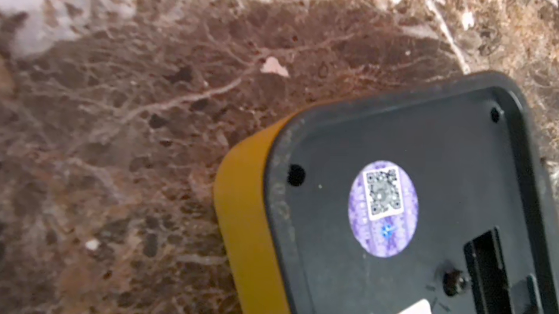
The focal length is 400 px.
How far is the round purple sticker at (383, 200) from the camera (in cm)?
10.0
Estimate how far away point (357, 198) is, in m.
0.100
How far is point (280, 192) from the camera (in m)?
0.083
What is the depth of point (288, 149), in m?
0.084
